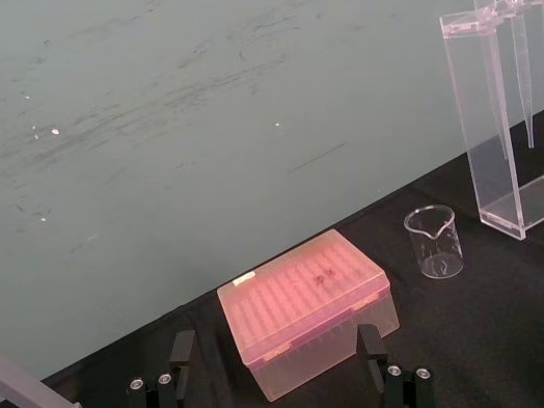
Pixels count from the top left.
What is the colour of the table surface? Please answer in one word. Black
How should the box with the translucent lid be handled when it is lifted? It should be gripped firmly by its lower body and kept level so that the lid does not come open.
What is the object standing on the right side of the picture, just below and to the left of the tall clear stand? It is a small, clear beaker with a pouring spout.
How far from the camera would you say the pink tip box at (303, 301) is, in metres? Around 0.311m.
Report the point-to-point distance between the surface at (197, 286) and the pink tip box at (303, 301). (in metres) Around 0.438m.
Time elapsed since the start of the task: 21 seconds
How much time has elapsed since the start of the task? The time elapsed since the start of the task is 21 seconds.
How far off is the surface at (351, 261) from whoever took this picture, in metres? Around 0.320m.
